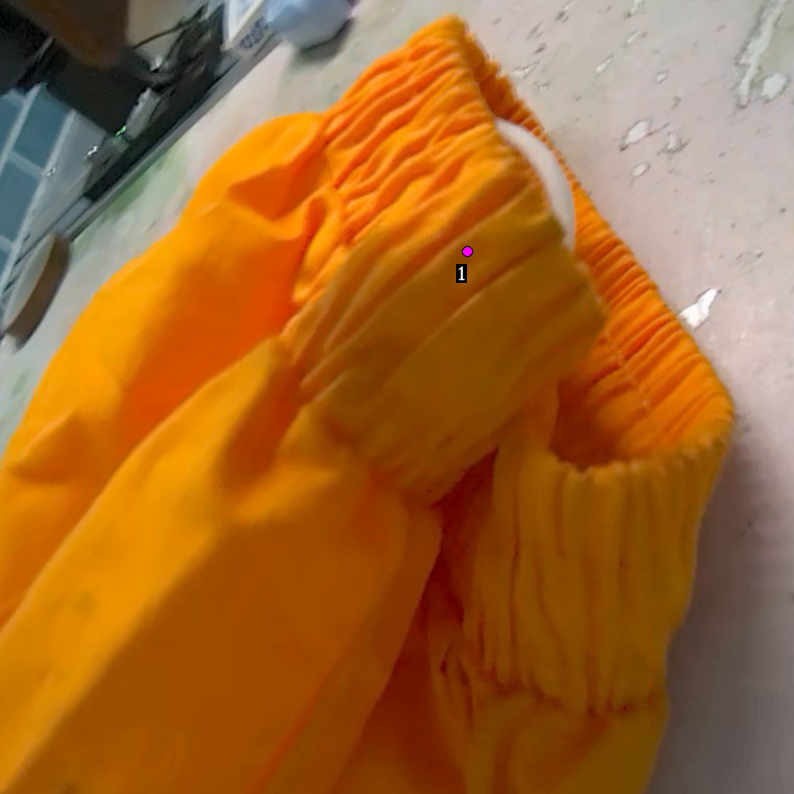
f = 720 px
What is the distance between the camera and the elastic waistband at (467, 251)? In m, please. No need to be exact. 0.10 m
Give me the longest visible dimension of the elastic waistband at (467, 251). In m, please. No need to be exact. 0.12 m
